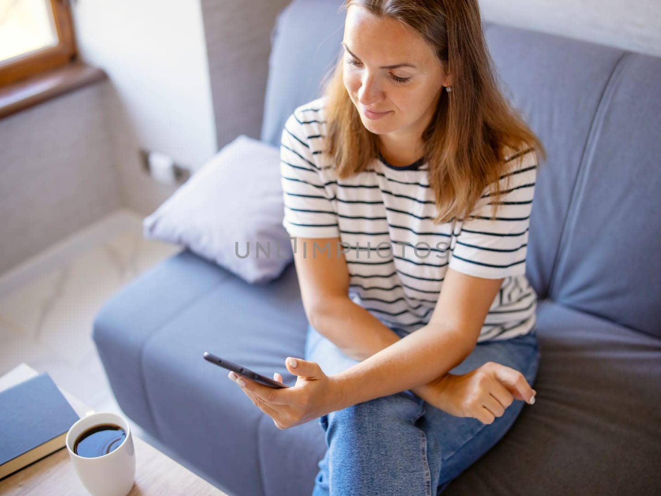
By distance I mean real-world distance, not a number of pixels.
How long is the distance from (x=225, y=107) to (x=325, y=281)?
2.93ft

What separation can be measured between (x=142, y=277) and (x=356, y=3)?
84 centimetres

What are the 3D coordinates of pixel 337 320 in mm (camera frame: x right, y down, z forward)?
(11, 124, 1132)

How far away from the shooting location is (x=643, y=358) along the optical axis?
1.26 meters

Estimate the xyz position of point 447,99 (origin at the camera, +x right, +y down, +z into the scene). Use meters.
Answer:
(0.19, -0.24, 1.04)

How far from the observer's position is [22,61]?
1.88 metres

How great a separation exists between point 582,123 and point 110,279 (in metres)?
1.45

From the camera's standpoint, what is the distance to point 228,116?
190 cm

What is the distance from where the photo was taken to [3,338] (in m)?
1.84

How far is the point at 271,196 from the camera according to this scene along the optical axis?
149cm

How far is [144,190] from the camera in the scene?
219cm

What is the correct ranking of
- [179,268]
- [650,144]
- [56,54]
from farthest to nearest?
1. [56,54]
2. [179,268]
3. [650,144]

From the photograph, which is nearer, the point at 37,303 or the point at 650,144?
the point at 650,144

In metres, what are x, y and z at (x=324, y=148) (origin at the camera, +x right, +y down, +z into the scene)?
(-0.01, -0.17, 1.13)

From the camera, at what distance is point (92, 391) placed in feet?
5.57

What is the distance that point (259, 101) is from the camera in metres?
2.02

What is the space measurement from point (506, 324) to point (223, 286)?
24.7 inches

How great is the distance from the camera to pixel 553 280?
1.41m

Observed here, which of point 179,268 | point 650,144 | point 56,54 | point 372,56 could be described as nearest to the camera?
point 372,56

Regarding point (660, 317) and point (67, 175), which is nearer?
point (660, 317)

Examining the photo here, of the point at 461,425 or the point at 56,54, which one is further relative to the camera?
the point at 56,54

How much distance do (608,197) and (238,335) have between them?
2.59 ft

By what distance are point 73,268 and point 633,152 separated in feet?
5.44
